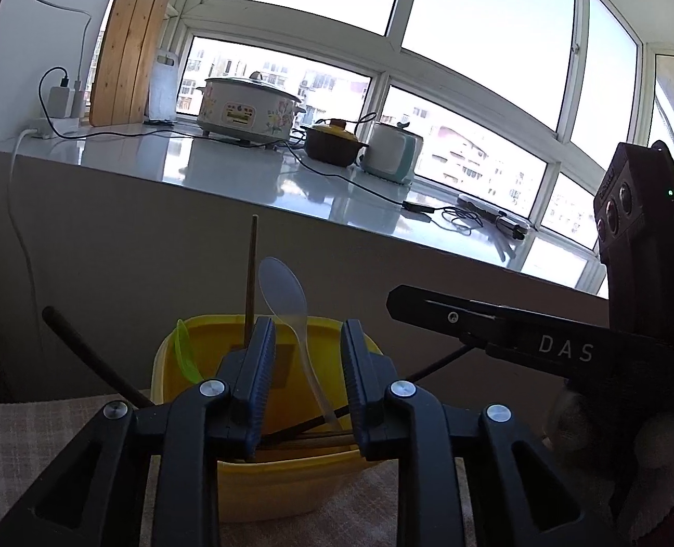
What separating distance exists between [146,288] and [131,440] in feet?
0.982

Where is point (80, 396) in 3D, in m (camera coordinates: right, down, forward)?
(-0.402, 0.211, 0.365)

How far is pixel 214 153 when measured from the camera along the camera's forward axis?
0.491 meters

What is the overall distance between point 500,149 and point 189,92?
1.202m

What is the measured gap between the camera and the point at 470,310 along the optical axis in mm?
123

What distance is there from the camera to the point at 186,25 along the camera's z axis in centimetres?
70.6

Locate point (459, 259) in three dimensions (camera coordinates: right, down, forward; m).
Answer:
(0.146, -0.014, 0.362)

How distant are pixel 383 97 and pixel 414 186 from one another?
13.04 inches

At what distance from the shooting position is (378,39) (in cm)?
84.2

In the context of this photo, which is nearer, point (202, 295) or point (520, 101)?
point (202, 295)

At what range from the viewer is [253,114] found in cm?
66.0

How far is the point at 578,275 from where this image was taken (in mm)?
571

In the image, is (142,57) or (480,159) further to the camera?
(480,159)

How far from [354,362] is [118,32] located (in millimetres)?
765

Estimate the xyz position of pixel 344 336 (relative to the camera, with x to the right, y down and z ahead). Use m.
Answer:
(0.003, 0.023, 0.114)

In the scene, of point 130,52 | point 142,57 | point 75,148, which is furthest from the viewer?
point 142,57

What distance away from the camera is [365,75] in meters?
0.920

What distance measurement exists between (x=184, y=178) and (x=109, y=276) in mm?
144

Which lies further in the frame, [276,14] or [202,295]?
[276,14]

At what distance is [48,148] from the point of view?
26.2 centimetres

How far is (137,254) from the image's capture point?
0.293 metres

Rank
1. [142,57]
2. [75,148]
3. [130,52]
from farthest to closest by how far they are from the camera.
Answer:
[142,57] > [130,52] > [75,148]

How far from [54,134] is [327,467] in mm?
548
